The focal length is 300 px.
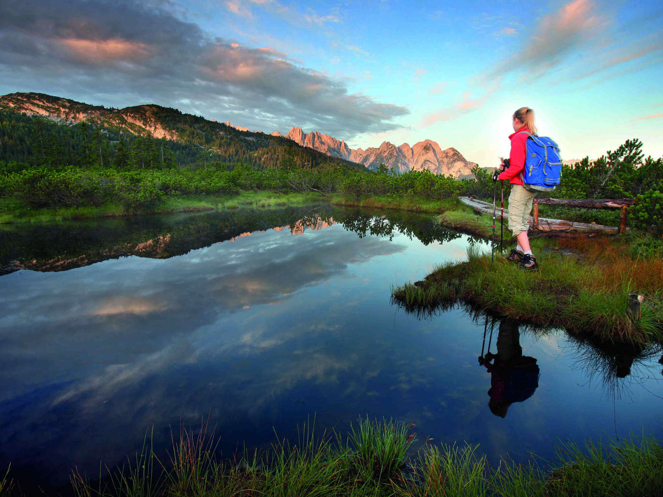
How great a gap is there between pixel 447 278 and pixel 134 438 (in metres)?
7.52

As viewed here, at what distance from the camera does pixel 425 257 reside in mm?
12020

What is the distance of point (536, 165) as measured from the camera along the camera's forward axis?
242 inches

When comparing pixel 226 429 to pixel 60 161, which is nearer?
pixel 226 429

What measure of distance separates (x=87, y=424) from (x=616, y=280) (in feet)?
30.8

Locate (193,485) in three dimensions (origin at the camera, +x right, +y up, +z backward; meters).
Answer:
(-1.17, -2.02, -2.61)

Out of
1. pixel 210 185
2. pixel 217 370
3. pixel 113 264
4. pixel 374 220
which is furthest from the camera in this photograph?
pixel 210 185

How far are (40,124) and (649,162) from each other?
8602 centimetres

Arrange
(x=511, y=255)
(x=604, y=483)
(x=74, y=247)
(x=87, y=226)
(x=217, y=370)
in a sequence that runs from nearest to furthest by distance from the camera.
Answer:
(x=604, y=483)
(x=217, y=370)
(x=511, y=255)
(x=74, y=247)
(x=87, y=226)

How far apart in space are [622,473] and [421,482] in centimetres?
163

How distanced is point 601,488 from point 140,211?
32.1m

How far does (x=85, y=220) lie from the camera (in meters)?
22.1

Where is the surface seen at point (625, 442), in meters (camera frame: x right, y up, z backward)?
(2.77, -1.82, -2.81)

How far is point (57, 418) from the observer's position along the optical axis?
12.5 ft

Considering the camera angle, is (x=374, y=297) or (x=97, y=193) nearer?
(x=374, y=297)

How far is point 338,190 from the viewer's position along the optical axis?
148 ft

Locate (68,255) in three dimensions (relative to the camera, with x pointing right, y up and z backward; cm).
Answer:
(-1057, -26, -1226)

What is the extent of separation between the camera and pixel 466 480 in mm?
2630

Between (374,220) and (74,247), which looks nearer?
(74,247)

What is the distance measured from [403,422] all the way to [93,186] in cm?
3024

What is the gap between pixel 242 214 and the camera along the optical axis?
29.0 meters

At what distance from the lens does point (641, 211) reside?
7706 millimetres

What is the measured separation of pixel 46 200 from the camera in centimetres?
2305
